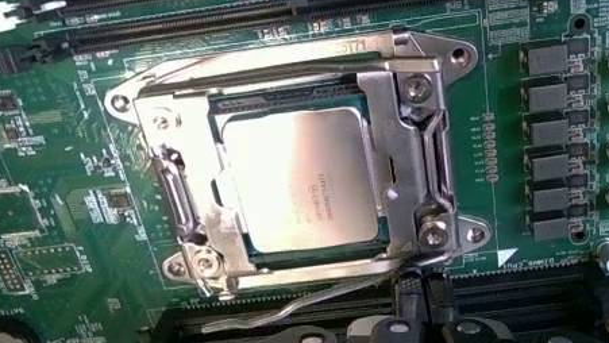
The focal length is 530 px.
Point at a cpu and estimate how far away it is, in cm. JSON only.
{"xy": [300, 176], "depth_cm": 14.6}
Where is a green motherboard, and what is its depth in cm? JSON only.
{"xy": [68, 199], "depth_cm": 15.8}
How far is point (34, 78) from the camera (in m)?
0.14
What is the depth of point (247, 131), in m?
0.14
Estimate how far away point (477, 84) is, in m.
0.14
